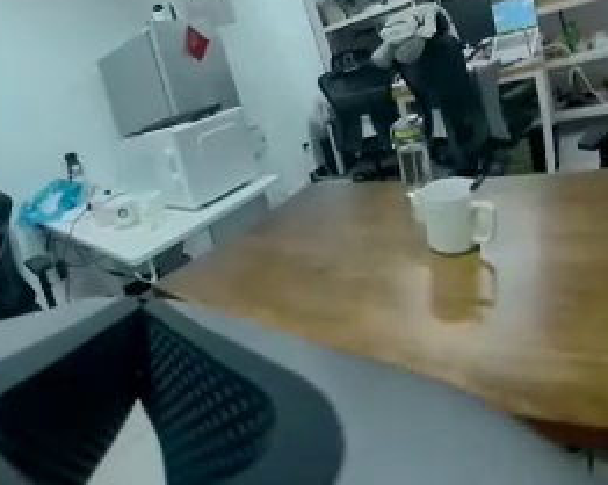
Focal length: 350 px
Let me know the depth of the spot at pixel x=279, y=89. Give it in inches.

136.9 in.

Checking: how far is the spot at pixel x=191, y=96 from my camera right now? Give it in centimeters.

211.0 cm.

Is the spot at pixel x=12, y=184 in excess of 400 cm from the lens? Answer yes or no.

No.

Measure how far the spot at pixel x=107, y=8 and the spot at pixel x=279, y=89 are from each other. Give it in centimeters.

194.4 cm.

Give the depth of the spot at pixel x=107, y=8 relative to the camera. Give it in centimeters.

201.7 cm.

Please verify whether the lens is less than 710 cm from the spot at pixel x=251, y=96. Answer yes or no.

Yes.

